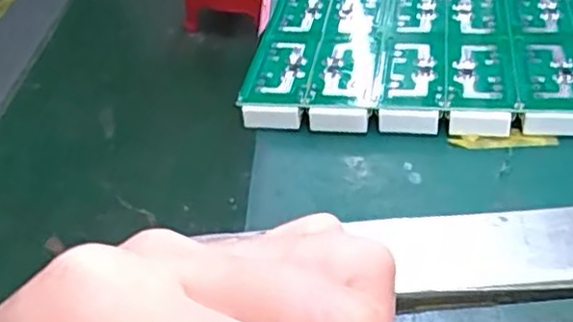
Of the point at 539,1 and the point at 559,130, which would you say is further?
the point at 539,1

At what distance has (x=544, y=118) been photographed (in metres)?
0.251

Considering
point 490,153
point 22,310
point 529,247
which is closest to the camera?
point 22,310

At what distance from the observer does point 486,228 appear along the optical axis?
219 mm

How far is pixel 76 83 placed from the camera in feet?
6.308

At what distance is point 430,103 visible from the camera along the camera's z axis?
0.263 m

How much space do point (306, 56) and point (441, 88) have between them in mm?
61

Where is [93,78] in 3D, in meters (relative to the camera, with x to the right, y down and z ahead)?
(-0.525, -0.225, 1.919)

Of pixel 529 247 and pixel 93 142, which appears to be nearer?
pixel 529 247

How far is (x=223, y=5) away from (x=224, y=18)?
0.046 metres

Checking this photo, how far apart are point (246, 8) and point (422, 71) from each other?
6.141ft

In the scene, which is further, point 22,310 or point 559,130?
point 559,130

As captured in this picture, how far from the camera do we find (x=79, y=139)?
5.951ft

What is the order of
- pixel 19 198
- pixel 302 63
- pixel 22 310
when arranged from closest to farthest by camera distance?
pixel 22 310 < pixel 302 63 < pixel 19 198

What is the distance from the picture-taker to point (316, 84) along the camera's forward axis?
27.9 centimetres

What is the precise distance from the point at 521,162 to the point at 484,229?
0.042m

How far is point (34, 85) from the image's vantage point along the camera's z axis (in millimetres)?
1999

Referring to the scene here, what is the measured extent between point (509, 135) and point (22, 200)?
1.601m

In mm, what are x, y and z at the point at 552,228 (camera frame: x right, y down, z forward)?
(84, 22, 216)

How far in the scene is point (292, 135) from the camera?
0.895 ft

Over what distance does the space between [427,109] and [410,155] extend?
1.9cm

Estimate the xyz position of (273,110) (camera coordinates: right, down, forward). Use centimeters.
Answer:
(-0.5, -2.0, 26.8)

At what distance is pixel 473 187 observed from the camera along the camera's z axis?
24.5cm
